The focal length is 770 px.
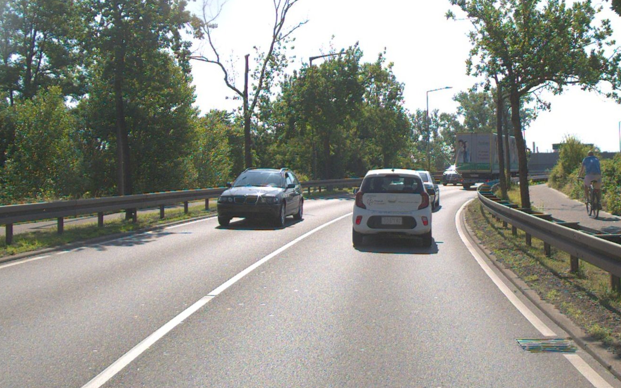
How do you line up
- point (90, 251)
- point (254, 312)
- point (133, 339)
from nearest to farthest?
point (133, 339) → point (254, 312) → point (90, 251)

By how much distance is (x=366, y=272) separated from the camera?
36.9ft

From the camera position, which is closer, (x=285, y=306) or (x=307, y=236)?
(x=285, y=306)

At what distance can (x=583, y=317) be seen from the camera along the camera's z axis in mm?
7312

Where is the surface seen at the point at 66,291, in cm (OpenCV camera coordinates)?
(-290, 110, 938)

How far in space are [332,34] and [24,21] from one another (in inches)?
690

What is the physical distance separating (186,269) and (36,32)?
38.9 meters

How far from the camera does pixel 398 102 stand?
2649 inches

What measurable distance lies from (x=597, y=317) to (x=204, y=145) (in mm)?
35450

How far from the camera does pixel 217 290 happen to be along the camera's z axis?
960 cm

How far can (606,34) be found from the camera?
2026 centimetres

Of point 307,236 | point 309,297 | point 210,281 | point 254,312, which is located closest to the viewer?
point 254,312

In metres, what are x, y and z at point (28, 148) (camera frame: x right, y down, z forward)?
(-11.28, -1.73, 31.38)

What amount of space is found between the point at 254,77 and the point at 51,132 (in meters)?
8.27

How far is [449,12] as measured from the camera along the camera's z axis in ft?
59.8

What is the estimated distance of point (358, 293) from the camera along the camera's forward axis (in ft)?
30.6

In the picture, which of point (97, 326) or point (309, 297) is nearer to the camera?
point (97, 326)

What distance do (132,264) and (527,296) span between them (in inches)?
241

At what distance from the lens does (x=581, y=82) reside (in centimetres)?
1749

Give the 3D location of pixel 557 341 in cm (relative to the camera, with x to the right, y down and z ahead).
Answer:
(219, 124, 674)

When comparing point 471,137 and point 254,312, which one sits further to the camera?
point 471,137

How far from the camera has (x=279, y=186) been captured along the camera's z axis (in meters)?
20.7

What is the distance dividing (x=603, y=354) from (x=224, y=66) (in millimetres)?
27263
